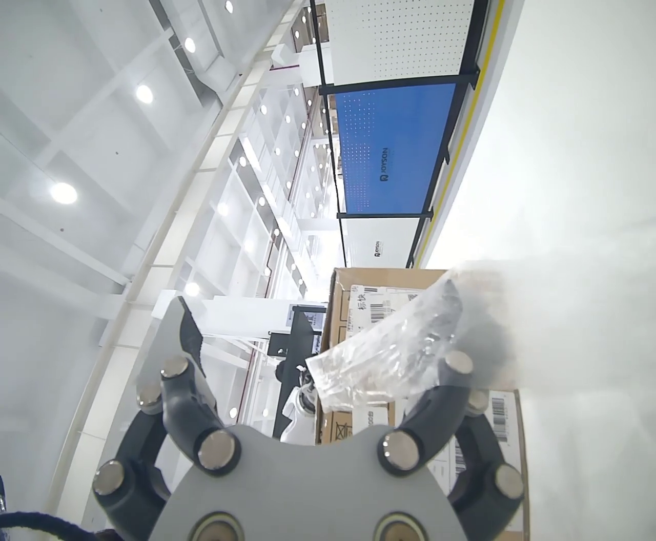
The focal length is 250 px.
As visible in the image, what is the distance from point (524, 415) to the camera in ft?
0.591

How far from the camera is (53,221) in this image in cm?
310.1

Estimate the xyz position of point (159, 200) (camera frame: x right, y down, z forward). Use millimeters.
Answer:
(-2935, -1303, 4478)

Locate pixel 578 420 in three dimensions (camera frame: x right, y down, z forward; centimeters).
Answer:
(14.5, 8.2, 12.7)

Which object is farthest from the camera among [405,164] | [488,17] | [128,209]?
[128,209]

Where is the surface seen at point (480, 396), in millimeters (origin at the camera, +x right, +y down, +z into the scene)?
(48, 37, 73)

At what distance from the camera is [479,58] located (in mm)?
1497

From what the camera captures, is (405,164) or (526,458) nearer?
(526,458)

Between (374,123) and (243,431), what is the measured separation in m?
2.388

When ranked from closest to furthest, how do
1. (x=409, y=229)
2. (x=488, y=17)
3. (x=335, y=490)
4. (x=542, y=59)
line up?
1. (x=335, y=490)
2. (x=542, y=59)
3. (x=488, y=17)
4. (x=409, y=229)

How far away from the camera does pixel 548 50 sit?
0.138 metres

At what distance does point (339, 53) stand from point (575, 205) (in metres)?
2.150

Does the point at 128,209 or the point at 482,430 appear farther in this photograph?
the point at 128,209

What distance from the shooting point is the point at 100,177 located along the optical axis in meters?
3.615

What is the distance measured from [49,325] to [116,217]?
175.8 cm

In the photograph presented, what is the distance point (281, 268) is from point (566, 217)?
20.989ft

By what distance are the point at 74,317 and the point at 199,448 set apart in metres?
4.838

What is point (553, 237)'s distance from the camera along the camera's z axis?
150 millimetres

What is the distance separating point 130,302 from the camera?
386.5 cm

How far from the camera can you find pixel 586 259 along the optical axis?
125mm

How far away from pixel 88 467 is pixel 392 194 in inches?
190.11

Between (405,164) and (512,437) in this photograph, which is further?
(405,164)

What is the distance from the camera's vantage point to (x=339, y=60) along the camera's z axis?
5.582ft
